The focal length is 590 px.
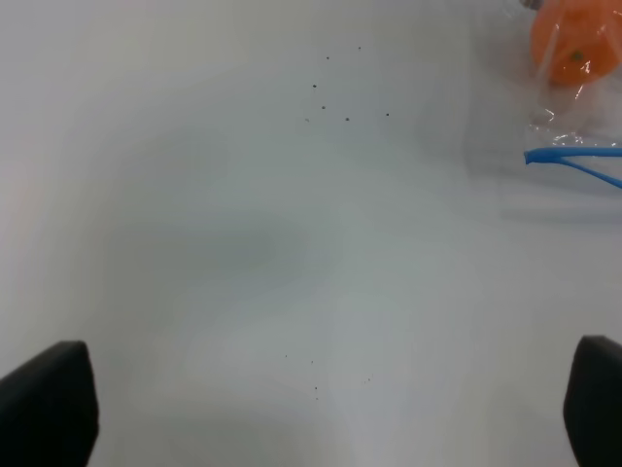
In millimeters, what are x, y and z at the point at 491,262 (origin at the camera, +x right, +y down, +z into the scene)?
(125, 22, 408)

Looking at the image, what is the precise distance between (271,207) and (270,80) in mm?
131

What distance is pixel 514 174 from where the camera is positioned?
44.8cm

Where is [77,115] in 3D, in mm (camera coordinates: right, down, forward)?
(-190, -94, 488)

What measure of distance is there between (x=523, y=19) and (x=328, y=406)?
0.389m

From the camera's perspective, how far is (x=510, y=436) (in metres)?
0.347

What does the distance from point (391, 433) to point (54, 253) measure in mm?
259

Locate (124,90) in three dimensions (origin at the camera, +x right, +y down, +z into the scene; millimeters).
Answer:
(-156, -117, 501)

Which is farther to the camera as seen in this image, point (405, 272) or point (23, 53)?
point (23, 53)

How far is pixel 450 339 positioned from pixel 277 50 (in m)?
0.295

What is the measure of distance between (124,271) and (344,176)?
0.570ft

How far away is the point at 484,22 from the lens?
536 mm

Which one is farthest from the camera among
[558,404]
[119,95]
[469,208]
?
[119,95]

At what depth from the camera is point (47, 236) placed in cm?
42.7

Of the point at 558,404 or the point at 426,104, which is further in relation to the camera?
the point at 426,104

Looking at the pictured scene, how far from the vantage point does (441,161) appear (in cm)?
45.6

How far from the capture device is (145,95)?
0.498 m

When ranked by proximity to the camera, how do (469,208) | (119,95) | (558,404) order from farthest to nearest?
(119,95)
(469,208)
(558,404)

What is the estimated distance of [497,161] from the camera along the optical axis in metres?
0.455

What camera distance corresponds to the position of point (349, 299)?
0.395 meters

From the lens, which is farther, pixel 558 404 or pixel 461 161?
pixel 461 161

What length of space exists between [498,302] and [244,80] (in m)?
0.275

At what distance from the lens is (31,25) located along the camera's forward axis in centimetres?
54.7
